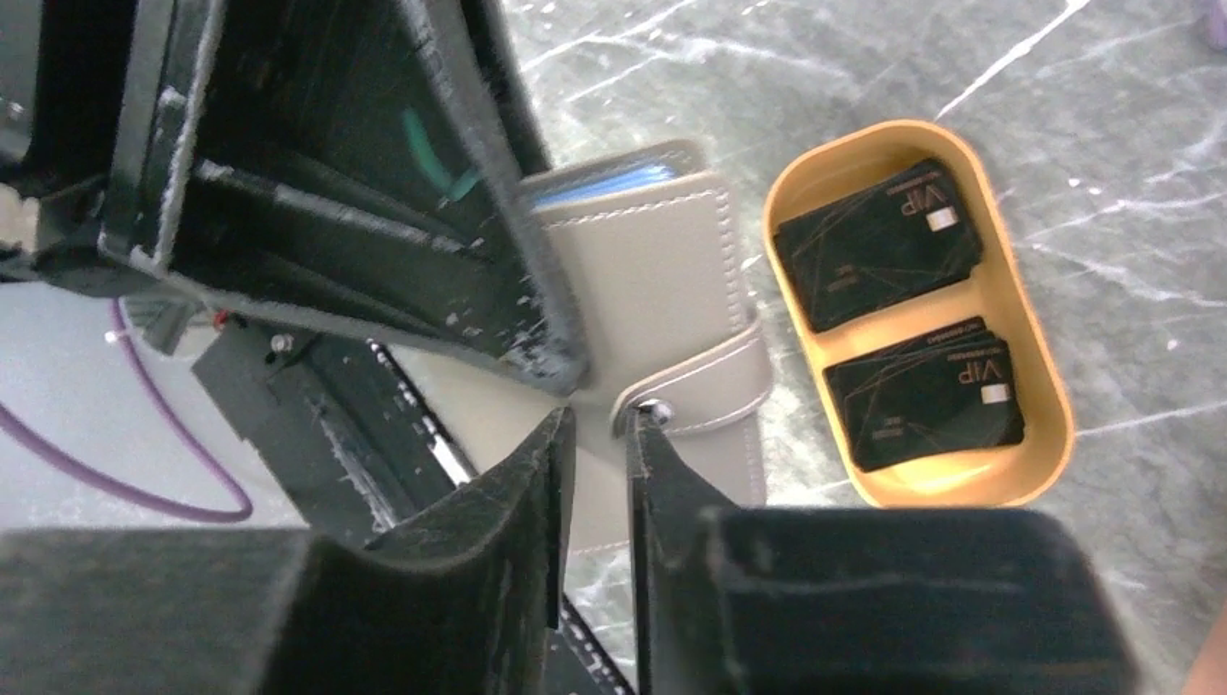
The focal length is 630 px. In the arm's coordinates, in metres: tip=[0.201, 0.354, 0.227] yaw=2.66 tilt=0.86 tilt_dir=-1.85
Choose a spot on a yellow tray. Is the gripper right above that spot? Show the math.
Yellow tray: pixel (999, 477)
Going straight down, the gripper lands at: (705, 366)
Offset right in the picture ≈ 0.151 m
Offset up in the picture ≈ -0.053 m
Picture right, in the arm's axes = (cos(yaw), sin(yaw)) = (cos(2.66), sin(2.66)) = (-0.886, 0.463)
Picture up, in the arm's axes = (-sin(yaw), cos(yaw)) = (-0.463, -0.886)
Move = offset right × picture right + offset up × picture up = 0.151 × (-0.886, 0.463) + (-0.053) × (-0.463, -0.886) = (-0.109, 0.117) m
Target = tip + move = (0.201, 0.354) + (-0.109, 0.117) = (0.092, 0.471) m
Distance to move = √((-0.109)² + 0.117²) = 0.160 m
Lined up (within 0.02 m)? 0.160 ≥ 0.02, so no
